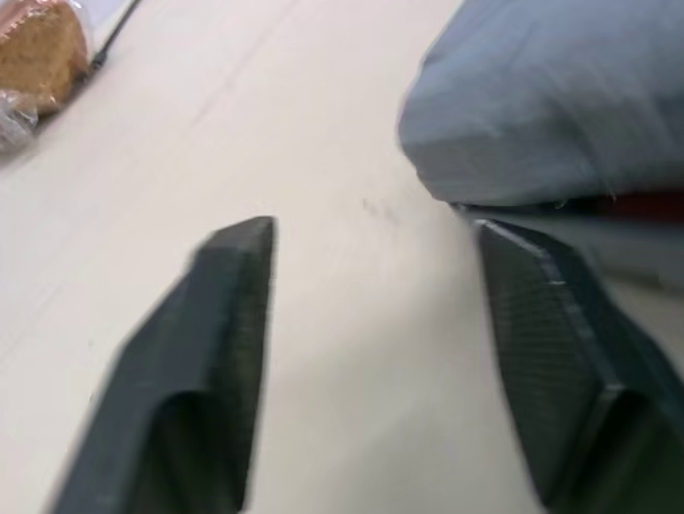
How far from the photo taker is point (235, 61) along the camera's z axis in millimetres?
319

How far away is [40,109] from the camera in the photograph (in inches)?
17.04

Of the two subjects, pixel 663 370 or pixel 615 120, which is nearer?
pixel 663 370

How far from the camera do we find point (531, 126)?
90 mm

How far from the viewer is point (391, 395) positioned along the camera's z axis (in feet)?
0.404

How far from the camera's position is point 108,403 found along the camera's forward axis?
0.063 meters

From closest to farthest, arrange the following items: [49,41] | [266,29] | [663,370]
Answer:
[663,370]
[266,29]
[49,41]

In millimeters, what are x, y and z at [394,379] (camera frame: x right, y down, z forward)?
(13, 30, 127)

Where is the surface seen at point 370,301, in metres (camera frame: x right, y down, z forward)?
(0.008, 0.013, 0.151)

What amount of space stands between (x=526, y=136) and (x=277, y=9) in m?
0.292

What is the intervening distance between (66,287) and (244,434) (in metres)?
0.213

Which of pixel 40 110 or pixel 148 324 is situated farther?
pixel 40 110

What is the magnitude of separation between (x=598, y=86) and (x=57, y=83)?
45.4 cm

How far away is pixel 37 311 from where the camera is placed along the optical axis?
0.252 m

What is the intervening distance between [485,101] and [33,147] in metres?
0.446

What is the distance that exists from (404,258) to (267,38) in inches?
8.54

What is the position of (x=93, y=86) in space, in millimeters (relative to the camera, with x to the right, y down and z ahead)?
(-212, -145, 449)

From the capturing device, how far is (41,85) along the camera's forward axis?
1.381 ft

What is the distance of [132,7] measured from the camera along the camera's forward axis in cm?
53.6

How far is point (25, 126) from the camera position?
427mm

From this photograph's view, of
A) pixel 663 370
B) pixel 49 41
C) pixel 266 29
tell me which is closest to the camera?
pixel 663 370
